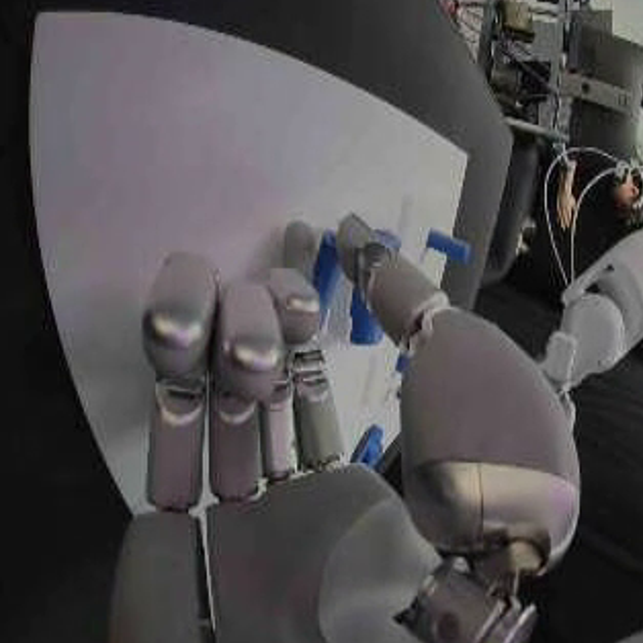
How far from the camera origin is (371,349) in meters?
0.255

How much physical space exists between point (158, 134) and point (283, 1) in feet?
0.238

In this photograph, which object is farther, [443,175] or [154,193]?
[443,175]

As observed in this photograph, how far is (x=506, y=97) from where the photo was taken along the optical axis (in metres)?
0.893

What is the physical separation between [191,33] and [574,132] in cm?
143.2

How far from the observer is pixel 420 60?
0.167 meters

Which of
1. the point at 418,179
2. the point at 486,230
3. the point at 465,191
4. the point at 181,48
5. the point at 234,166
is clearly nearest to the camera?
the point at 181,48

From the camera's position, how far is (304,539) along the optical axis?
6.3 centimetres

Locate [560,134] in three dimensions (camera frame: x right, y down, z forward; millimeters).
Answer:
(973, -618, 760)

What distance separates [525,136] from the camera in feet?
3.200

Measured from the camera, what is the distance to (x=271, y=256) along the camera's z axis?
0.443 ft

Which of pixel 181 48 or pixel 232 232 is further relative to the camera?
pixel 232 232

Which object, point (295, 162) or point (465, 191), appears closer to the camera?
point (295, 162)

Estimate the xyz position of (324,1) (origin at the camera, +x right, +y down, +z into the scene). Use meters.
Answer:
(-0.001, -0.126, 0.100)

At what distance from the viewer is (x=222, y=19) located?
7.7 cm

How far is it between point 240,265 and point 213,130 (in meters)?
0.050

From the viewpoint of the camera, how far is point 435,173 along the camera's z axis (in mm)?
236

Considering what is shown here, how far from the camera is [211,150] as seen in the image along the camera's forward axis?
0.095 meters

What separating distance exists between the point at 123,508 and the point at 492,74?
156.8cm

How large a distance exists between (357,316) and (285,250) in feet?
0.198

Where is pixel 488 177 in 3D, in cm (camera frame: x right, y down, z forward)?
(29.3, -20.5, 40.5)

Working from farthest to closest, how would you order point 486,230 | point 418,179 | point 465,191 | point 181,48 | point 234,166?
point 486,230
point 465,191
point 418,179
point 234,166
point 181,48

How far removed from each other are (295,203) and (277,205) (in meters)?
0.011
